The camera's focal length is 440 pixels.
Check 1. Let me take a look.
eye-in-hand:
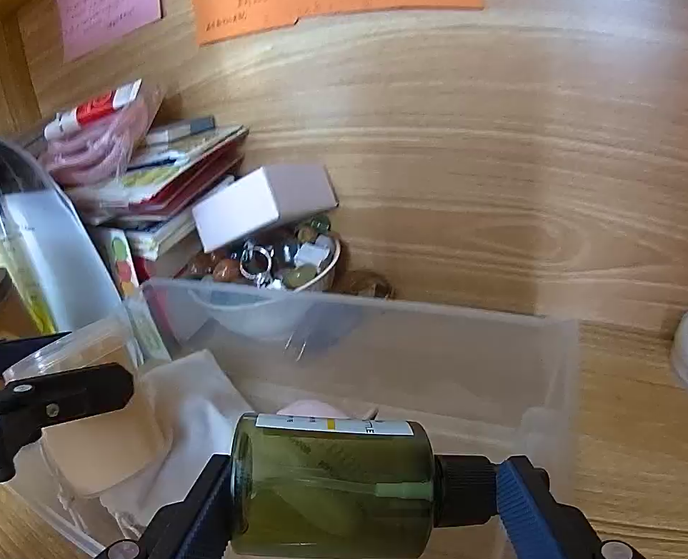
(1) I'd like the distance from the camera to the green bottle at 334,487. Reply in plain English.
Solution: That's 93 millimetres.
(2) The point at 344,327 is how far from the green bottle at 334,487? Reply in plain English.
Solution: Somewhere around 137 millimetres.
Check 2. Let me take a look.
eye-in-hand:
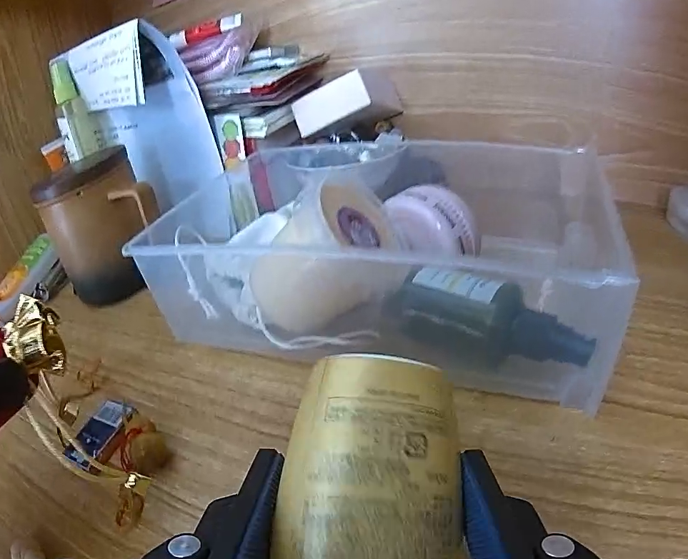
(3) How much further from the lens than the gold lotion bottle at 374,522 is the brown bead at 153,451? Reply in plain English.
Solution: About 103 millimetres further away.
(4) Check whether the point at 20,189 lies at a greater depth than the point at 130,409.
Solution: Yes
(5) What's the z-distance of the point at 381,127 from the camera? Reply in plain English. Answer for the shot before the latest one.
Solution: Somewhere near 285 millimetres.
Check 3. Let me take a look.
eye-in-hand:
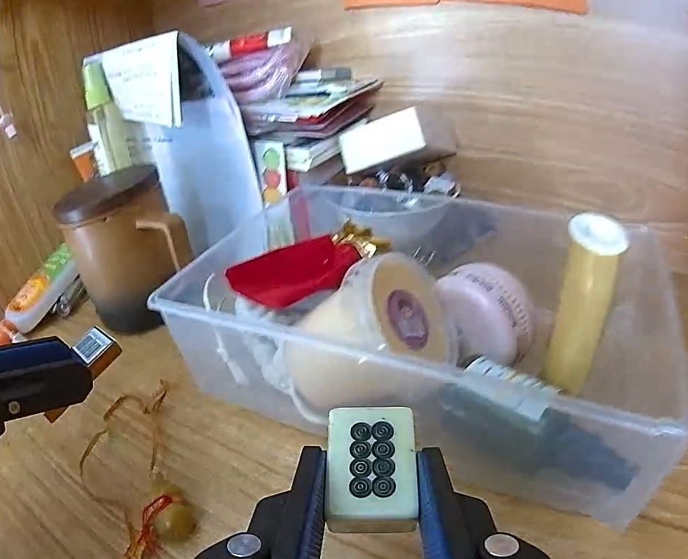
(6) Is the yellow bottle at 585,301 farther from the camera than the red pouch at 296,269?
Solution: No
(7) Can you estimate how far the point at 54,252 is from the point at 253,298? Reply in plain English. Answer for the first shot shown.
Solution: ~197 millimetres
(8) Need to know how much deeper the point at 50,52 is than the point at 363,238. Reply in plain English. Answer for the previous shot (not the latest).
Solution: By about 167 millimetres.
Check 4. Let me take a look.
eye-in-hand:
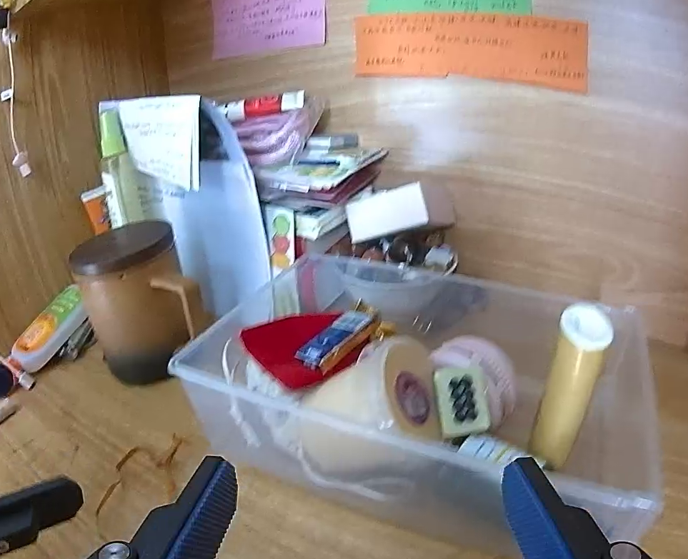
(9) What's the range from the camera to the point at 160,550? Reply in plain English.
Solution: 67 millimetres from the camera.
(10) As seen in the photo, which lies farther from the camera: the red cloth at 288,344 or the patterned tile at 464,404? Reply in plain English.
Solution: My answer is the red cloth.
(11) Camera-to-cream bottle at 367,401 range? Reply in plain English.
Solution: The depth is 195 millimetres.
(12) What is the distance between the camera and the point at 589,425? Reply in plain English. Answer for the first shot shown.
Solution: Around 213 millimetres.
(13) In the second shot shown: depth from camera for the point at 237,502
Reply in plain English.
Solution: Looks like 84 millimetres.
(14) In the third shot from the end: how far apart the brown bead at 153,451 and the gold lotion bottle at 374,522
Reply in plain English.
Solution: Best guess: 145 millimetres.
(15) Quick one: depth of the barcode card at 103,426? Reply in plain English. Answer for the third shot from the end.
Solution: The depth is 209 millimetres.
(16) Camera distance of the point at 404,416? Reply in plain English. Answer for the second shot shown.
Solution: It's 98 millimetres away.
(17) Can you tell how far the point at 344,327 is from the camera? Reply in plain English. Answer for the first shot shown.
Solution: Depth: 228 millimetres.
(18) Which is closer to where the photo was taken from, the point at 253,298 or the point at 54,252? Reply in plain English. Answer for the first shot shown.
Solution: The nearer one is the point at 253,298.
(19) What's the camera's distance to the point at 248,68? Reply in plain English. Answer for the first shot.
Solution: The depth is 297 millimetres.
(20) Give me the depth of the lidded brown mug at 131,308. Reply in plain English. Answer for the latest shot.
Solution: 301 millimetres, roughly.
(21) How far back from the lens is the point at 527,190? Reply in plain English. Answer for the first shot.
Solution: That's 263 millimetres.
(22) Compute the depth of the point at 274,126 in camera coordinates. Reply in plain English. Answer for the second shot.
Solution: The depth is 364 millimetres.
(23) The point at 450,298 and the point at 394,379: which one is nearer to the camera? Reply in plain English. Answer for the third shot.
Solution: The point at 394,379.
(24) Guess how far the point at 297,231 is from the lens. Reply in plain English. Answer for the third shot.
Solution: The camera is 339 millimetres from the point at 297,231.
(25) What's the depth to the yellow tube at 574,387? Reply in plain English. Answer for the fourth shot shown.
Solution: 180 millimetres from the camera.
